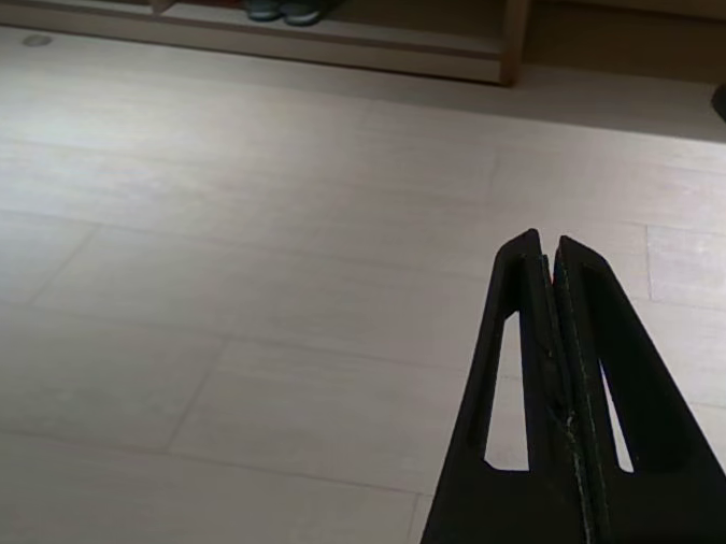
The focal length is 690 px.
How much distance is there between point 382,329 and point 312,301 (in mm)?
120

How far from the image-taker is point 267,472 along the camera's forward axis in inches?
33.84

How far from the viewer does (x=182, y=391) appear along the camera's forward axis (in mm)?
961

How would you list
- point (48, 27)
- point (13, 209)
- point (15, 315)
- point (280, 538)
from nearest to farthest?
point (280, 538) < point (15, 315) < point (13, 209) < point (48, 27)

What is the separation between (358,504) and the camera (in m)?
0.815

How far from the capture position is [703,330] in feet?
3.195

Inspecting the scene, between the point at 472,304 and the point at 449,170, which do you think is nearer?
the point at 472,304

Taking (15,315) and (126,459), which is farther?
(15,315)

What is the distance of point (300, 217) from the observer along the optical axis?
48.35 inches

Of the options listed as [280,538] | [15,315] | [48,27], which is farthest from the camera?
[48,27]

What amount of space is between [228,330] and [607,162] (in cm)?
78.1

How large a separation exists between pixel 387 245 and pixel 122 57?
35.18 inches

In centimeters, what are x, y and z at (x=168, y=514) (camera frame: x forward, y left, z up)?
(82.8, 21.3, -27.3)

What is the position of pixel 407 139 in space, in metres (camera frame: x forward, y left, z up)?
(1.401, -0.092, 0.266)

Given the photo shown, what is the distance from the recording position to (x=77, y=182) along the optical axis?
132.8 centimetres

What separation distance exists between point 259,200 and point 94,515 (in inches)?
23.62

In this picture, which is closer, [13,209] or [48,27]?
[13,209]

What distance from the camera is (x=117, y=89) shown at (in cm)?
157.7

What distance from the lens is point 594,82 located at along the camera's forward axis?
1555mm

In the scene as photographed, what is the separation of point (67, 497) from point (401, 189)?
2.325 ft

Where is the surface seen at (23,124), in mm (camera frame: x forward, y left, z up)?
(1484, 643, 285)

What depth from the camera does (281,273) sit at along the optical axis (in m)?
1.121

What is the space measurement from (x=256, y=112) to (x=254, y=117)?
2.1 cm
